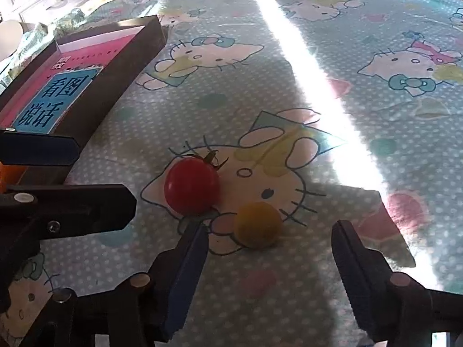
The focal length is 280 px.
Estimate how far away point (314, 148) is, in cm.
17.1
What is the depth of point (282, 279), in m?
0.119
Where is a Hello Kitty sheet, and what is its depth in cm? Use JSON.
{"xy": [396, 107], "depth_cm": 18.6}
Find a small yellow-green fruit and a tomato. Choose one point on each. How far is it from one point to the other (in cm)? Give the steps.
Small yellow-green fruit: at (257, 224), depth ≈ 12.8 cm
Tomato: at (192, 179), depth ≈ 14.3 cm
Offset in the image plane ≈ 4.0 cm
Depth offset = 14.3 − 12.8 = 1.5 cm
Distance = √(offset in the image plane² + depth offset²) = √(4.0² + 1.5²) = 4.3 cm
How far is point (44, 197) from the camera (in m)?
0.065
